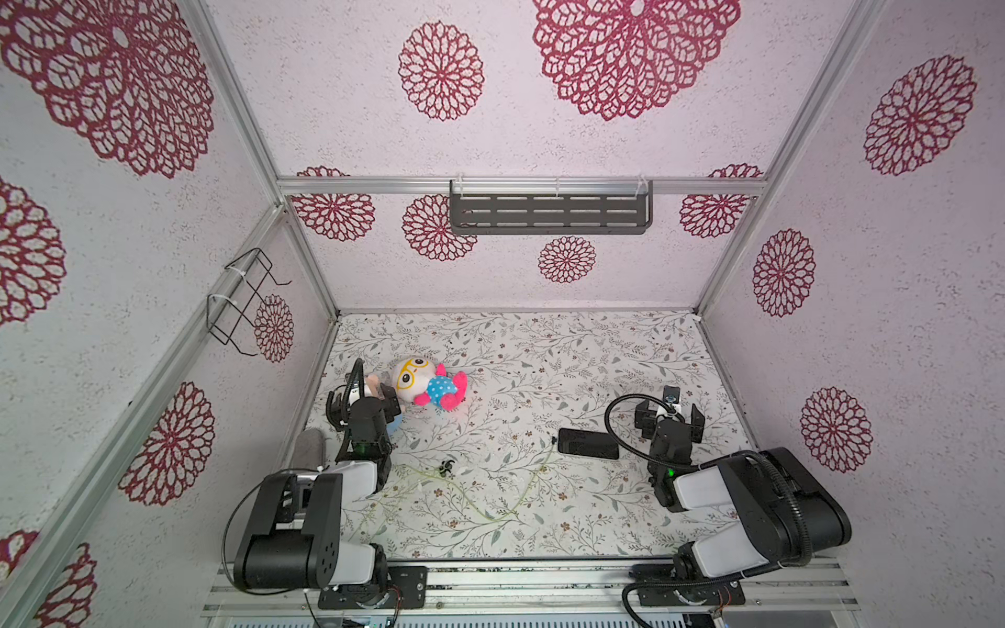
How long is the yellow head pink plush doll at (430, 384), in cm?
18.6
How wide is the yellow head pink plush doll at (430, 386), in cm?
11.2
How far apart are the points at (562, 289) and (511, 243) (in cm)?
23.8
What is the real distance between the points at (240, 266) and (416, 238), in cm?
43.3
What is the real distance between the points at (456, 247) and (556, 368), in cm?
44.4
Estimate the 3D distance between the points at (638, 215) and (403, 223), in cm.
60.5
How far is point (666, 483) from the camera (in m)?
0.714
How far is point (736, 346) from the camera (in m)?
1.108
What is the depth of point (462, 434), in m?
0.968
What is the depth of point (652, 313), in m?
1.235
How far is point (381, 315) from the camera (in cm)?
123.2
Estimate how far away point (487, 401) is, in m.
1.030
